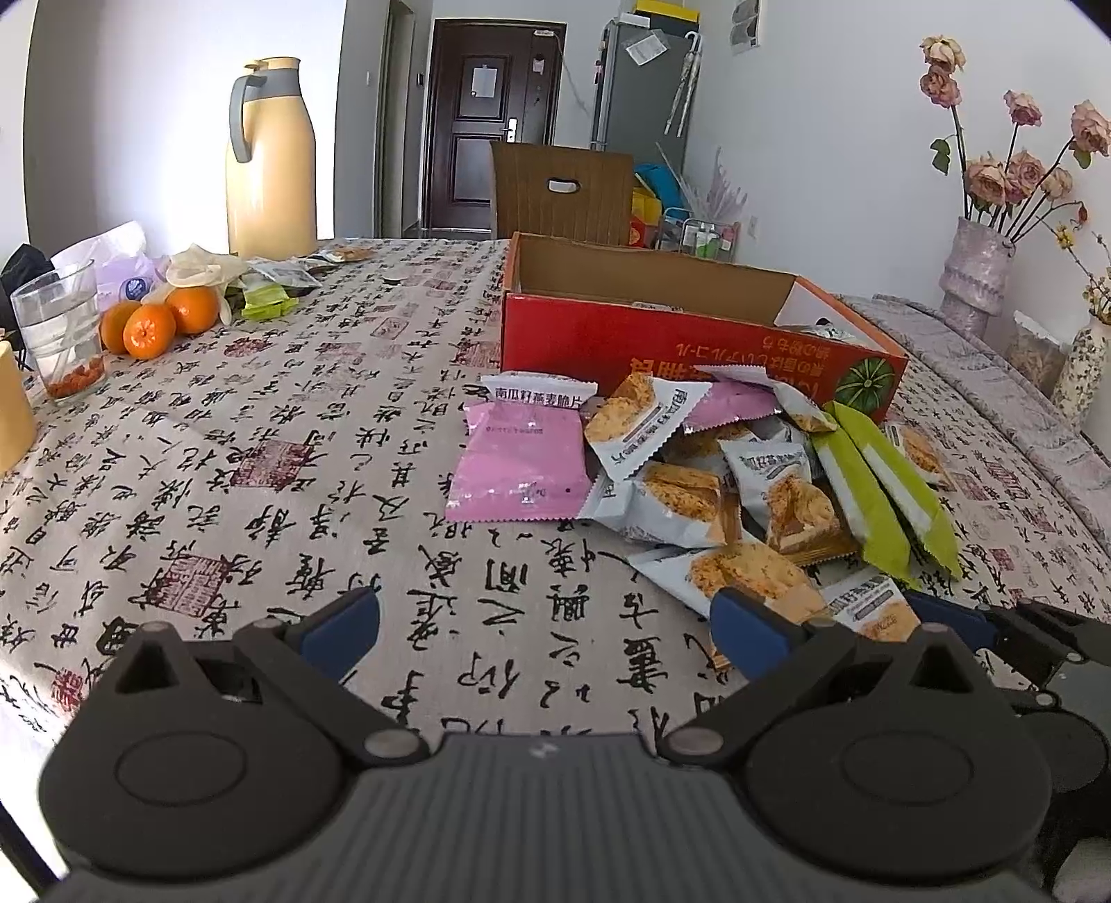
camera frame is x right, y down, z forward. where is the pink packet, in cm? -1.2, 0.1, 25.5
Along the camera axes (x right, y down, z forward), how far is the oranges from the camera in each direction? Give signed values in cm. -34.3, -12.5, 35.2
